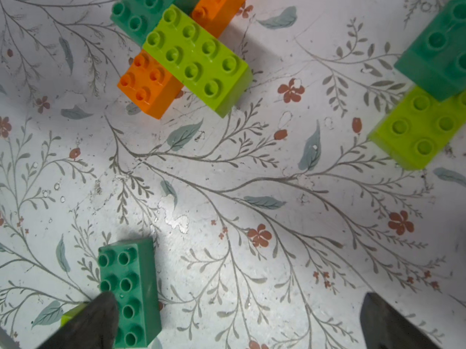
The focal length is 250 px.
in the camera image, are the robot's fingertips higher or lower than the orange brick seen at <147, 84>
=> In the camera image, the robot's fingertips appear lower than the orange brick seen at <147, 84>.
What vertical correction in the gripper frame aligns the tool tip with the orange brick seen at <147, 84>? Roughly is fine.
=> The up/down move of the end effector in its own frame that lines it up with the orange brick seen at <147, 84> is 6 cm up.
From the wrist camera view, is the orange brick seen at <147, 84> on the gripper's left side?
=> Yes
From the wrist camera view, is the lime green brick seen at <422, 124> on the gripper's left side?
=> No
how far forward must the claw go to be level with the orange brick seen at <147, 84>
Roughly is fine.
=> The orange brick seen at <147, 84>: 12 cm.
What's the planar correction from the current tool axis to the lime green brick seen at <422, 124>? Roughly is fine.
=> Move the gripper 10 cm to the right and 5 cm up.
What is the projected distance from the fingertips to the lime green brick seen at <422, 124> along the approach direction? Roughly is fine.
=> About 7 cm along the axis.
